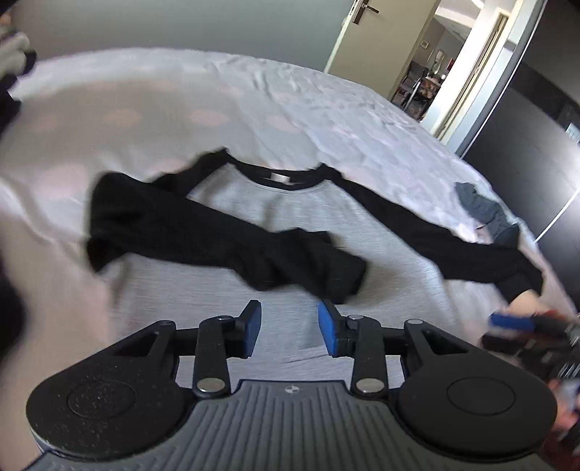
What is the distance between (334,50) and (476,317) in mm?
1962

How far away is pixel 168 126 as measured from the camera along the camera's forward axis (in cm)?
36.7

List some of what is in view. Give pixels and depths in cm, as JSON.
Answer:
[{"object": "open door", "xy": [358, 32], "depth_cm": 148.2}, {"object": "grey shirt", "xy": [275, 195], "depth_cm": 32.6}, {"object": "dark grey garment", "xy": [482, 206], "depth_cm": 53.6}]

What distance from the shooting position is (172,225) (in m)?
0.234

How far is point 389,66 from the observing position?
5.924ft

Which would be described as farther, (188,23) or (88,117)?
(188,23)

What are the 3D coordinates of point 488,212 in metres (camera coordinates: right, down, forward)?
(0.484, -0.071, 0.533)

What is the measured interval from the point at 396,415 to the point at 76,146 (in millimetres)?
432

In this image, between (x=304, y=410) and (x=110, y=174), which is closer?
(x=304, y=410)

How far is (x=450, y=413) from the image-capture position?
0.142 ft

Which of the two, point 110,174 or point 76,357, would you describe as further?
point 110,174

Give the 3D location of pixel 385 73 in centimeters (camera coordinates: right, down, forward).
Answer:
(78.7, -140.9, 185.6)

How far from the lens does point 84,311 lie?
16.6cm

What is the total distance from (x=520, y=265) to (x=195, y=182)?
586 mm

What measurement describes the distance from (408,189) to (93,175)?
0.527m

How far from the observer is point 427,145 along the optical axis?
2.615ft

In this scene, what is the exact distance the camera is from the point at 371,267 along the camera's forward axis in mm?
300

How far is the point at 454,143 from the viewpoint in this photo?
5.369 ft
